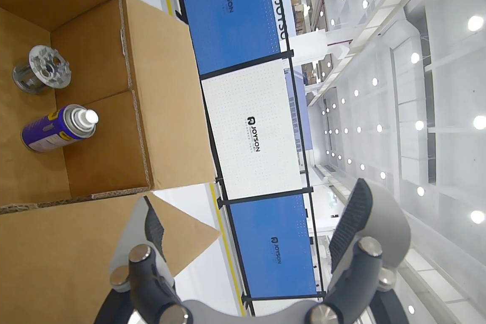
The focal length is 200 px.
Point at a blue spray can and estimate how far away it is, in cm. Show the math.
Pixel: (73, 123)
Edges: (54, 112), (65, 145)
Apparent span = √((65 − 54)² + (145 − 112)²) = 35 px
Actual span ≈ 4.4 cm
Depth = focal length × actual span ÷ apparent span = 200 × 4.4 ÷ 35 = 25.1 cm
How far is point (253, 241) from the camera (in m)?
2.669
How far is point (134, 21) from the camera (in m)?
0.295
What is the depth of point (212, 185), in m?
2.458
